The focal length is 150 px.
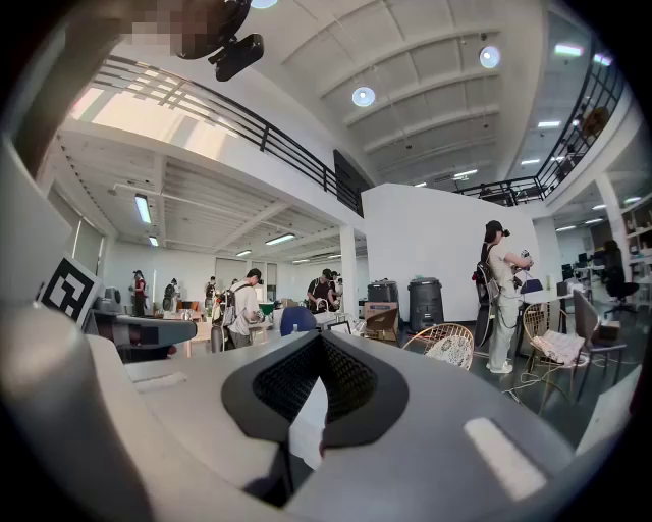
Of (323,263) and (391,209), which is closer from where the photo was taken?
(391,209)

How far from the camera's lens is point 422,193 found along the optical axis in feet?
9.982

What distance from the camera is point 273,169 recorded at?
1890 mm

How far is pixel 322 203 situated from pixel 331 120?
9.654 ft

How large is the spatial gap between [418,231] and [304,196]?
250.4 centimetres

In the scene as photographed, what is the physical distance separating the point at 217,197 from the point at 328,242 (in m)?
3.649

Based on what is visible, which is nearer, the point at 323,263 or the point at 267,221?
the point at 267,221

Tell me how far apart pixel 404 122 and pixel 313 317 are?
570.9cm

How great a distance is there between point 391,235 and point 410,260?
73.7 centimetres

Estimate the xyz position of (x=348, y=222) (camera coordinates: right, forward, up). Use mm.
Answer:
(544, 3315, 741)

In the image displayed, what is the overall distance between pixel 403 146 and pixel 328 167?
3.037 metres

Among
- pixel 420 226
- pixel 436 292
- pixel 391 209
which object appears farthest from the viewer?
pixel 391 209

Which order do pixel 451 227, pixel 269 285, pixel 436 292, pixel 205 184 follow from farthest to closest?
pixel 269 285 > pixel 451 227 > pixel 436 292 > pixel 205 184

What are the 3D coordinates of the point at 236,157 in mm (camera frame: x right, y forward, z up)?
(-1021, 1475, 1156)

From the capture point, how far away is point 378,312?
258.7cm

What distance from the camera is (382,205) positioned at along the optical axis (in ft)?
11.980

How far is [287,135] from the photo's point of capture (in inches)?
100.71

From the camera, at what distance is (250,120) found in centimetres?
177.8

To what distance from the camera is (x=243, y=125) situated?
1.709 metres

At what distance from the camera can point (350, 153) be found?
159.74 inches

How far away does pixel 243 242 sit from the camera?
4803 millimetres

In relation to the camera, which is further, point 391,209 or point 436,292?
point 391,209

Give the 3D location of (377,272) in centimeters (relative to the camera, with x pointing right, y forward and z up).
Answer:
(125.9, 351.3, -38.7)
